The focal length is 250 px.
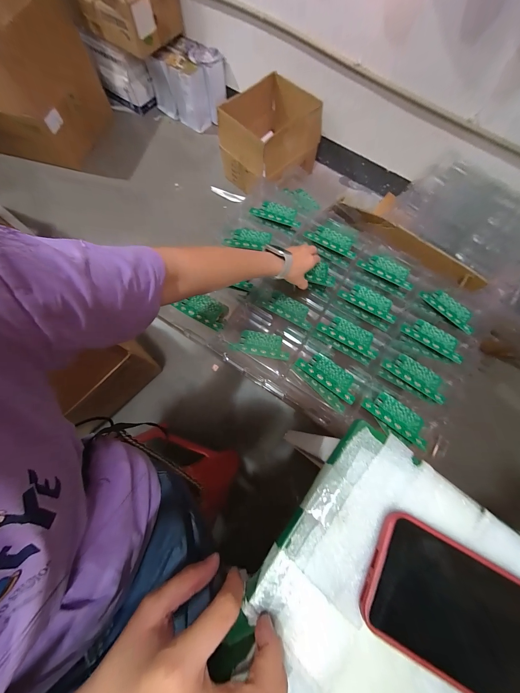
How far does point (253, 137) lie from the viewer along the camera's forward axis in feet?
3.430

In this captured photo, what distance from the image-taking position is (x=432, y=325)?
0.576 m

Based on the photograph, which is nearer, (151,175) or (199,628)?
(199,628)

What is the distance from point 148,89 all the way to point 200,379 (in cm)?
160.9

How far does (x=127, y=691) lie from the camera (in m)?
0.157

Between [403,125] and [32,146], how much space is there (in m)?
1.728

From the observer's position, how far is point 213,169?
135.3 centimetres

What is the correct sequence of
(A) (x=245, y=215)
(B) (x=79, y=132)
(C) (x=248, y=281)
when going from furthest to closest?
(B) (x=79, y=132), (A) (x=245, y=215), (C) (x=248, y=281)

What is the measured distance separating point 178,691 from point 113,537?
0.197 metres

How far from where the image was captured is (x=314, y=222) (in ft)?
2.146

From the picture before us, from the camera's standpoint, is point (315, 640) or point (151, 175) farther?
point (151, 175)

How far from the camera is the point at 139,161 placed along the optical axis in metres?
1.437

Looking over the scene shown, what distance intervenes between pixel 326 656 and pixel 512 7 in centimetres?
135.3

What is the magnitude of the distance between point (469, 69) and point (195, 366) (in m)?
1.367

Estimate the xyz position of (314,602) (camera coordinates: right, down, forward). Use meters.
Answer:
(0.041, 0.193, 0.191)

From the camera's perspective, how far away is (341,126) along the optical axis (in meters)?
1.177

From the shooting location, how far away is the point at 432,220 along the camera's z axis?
0.908 m

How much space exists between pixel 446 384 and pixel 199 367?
2.743 ft

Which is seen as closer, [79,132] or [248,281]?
[248,281]

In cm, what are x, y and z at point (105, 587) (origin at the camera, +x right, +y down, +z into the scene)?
(-17.1, 26.6, 27.9)

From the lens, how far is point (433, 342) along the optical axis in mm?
556

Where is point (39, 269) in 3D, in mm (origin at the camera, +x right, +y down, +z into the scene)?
(-161, -56, 185)

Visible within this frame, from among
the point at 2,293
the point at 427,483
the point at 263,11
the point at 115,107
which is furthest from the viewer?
the point at 115,107
